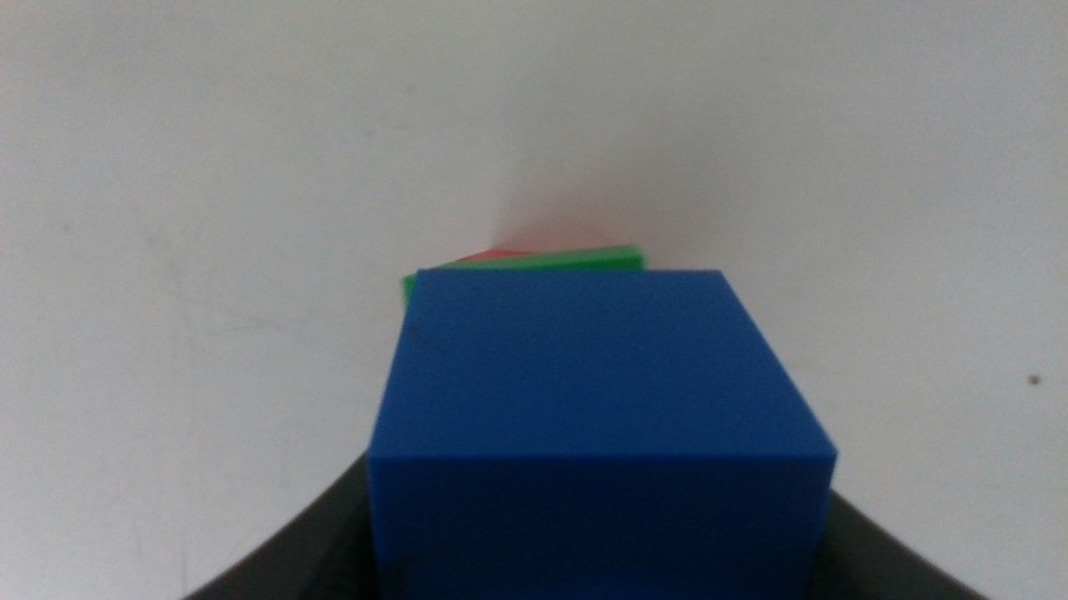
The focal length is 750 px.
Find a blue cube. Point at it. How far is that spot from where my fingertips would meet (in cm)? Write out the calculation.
Where the fingertips would meet: at (569, 507), depth ~ 11.9 cm
Blue cube: at (603, 452), depth ~ 8.3 cm
Ahead = object depth - fingertip depth = 8.3 - 11.9 = -3.6 cm
Right of the fingertips ~ 0.2 cm
Down from the fingertips ~ -1.6 cm
Straight-line distance = sqrt(ahead**2 + right**2 + down**2) = sqrt((-3.6)**2 + 0.2**2 + (-1.6)**2) = 3.9 cm
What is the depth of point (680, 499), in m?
0.09
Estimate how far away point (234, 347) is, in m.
0.26
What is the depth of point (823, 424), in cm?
25.0
